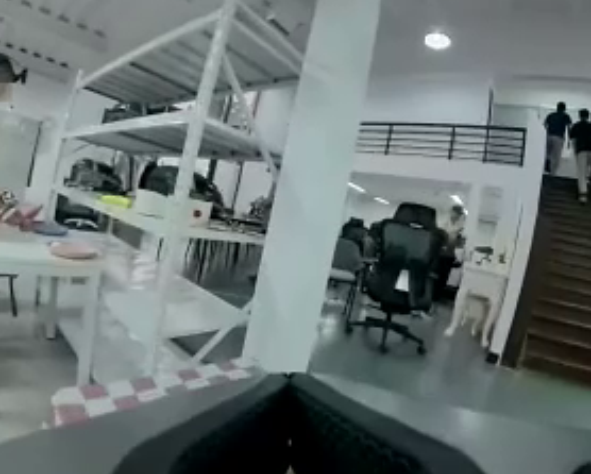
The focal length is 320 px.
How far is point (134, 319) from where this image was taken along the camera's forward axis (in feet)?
3.971

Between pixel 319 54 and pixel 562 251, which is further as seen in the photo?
pixel 562 251

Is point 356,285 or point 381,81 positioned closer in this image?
point 356,285

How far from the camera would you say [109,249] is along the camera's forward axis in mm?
2141

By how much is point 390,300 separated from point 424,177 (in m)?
4.785

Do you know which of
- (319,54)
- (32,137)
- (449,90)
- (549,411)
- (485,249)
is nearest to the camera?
(319,54)

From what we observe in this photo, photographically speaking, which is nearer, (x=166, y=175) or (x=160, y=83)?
(x=166, y=175)

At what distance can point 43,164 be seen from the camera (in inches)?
161.13

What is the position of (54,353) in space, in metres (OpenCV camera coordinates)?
(-1.474, 0.741, 1.634)

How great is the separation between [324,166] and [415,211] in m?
1.290

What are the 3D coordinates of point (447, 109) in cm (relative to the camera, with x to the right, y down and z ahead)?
(323.8, -267.3, 615.1)

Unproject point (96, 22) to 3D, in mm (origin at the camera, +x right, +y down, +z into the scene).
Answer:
(-2222, -2400, 2791)

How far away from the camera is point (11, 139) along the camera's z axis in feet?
11.783

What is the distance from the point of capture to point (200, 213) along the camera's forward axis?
4.038 ft

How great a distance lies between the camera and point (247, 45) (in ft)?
4.119

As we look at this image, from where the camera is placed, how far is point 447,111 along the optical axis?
20.188 ft

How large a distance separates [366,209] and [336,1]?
6078 millimetres

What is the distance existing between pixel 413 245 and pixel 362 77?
4.420 feet

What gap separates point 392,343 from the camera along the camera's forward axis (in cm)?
263.3

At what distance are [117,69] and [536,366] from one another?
152.53 inches

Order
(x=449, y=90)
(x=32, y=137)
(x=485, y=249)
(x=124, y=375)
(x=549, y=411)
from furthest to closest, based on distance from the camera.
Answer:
(x=449, y=90)
(x=485, y=249)
(x=32, y=137)
(x=549, y=411)
(x=124, y=375)

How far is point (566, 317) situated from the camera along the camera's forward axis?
2556 mm

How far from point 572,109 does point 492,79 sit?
1.747 metres
